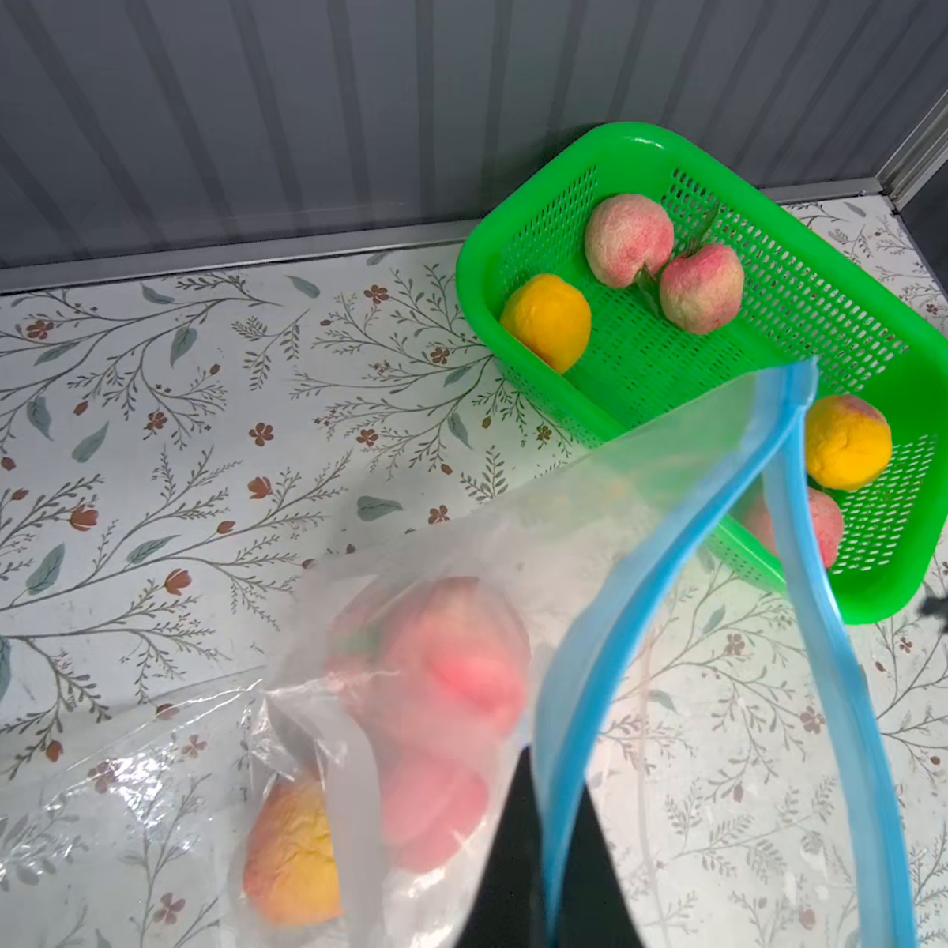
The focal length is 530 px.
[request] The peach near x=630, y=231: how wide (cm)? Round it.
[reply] roughly 7 cm
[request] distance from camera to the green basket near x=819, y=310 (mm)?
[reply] roughly 461 mm
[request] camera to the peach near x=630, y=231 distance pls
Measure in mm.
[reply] roughly 435 mm
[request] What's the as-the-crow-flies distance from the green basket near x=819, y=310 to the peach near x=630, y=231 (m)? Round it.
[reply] roughly 0.18 m
